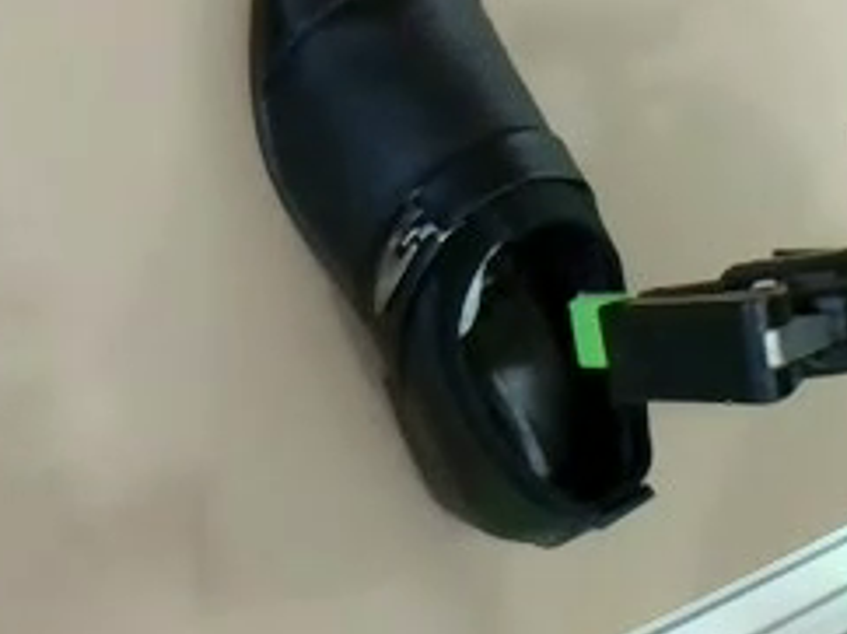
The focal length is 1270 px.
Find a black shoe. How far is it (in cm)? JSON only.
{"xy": [425, 176], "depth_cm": 42.2}
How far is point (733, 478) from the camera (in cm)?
56.3
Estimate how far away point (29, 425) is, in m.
0.443
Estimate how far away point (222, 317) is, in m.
0.468
